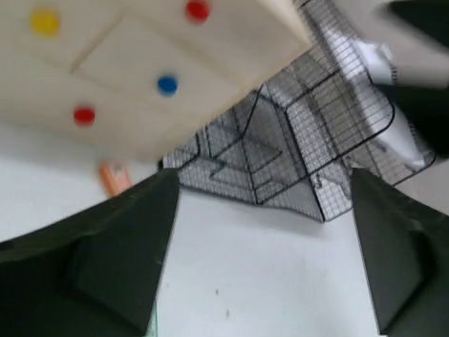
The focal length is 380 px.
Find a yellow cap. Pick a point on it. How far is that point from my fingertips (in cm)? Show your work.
Where the fingertips would meet: pixel (262, 175), depth ≈ 14.9 cm
Yellow cap: pixel (46, 18), depth ≈ 27.1 cm
Ahead = object depth - fingertip depth = 27.1 - 14.9 = 12.2 cm
Right of the fingertips ≈ -16.3 cm
Down from the fingertips ≈ -10.1 cm
Total distance = sqrt(ahead^2 + right^2 + down^2) = sqrt(12.2^2 + (-16.3)^2 + (-10.1)^2) = 22.7 cm
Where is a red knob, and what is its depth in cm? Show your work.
Position in the image: (199, 9)
Edges: (185, 11), (209, 11)
Size in the image = 209 - 185 = 24 px
Actual size ≈ 1.9 cm
Distance from the camera = focal length * actual size / size in the image = 380 * 1.9 / 24 = 30.1 cm
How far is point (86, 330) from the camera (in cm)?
7.9
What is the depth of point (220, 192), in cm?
53.0
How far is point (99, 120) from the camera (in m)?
0.38
